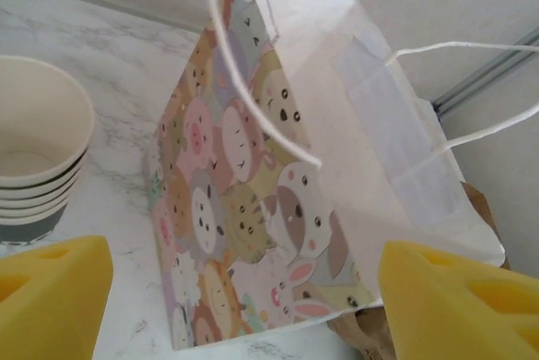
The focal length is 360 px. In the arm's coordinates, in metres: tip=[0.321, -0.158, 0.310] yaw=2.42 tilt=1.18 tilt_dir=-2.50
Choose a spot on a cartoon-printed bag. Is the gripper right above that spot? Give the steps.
Cartoon-printed bag: at (272, 240)
Where the gripper would land: (93, 352)
Offset right in the image ≈ 0.060 m
Offset up in the image ≈ 0.044 m
Image right, in the arm's axes = (cos(yaw), sin(yaw)) = (cos(2.42), sin(2.42)) = (-0.751, 0.661)
Image up, in the arm's axes = (-sin(yaw), cos(yaw)) = (-0.661, -0.751)
Move = offset right × image right + offset up × image up = 0.060 × (-0.751, 0.661) + 0.044 × (-0.661, -0.751) = (-0.074, 0.007) m
New position = tip + move = (0.321, -0.158) + (-0.074, 0.007) = (0.247, -0.151) m
Length of the move = √((-0.074)² + 0.007²) = 0.074 m
Lined up (within 0.02 m)? 0.074 ≥ 0.02, so no
